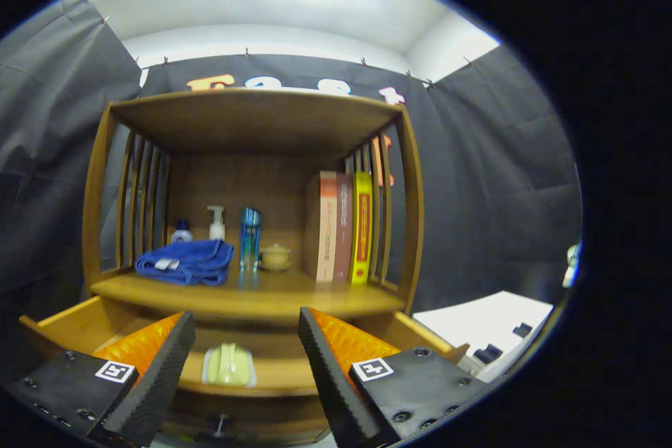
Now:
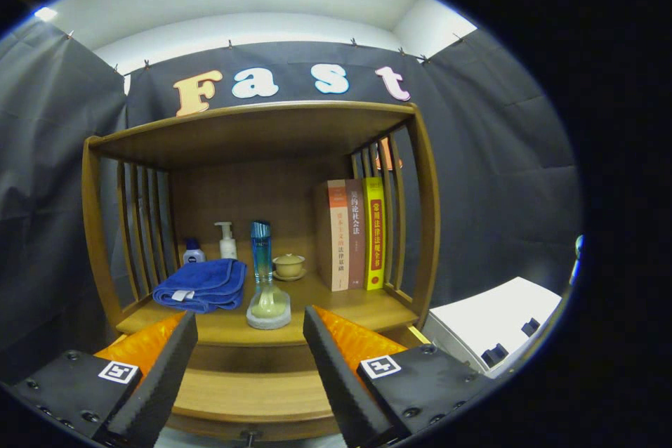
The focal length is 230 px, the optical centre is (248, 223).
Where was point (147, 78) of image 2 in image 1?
[164, 74]
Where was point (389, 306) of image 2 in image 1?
[373, 295]
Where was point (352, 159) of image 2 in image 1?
[346, 162]
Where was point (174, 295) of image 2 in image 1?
[157, 264]
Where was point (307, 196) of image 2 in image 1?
[299, 194]
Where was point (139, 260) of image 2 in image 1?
[128, 229]
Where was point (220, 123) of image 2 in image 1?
[230, 102]
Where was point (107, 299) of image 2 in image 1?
[89, 262]
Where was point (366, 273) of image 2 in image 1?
[351, 265]
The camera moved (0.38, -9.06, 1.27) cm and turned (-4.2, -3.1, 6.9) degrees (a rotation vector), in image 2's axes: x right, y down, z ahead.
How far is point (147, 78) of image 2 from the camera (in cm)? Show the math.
Same point in image 1: (164, 74)
Lens distortion: too large to triangulate
Depth ≈ 117.8 cm
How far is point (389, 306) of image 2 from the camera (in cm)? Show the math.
Same point in image 1: (373, 295)
Lens distortion: too large to triangulate
Depth ≈ 37.0 cm
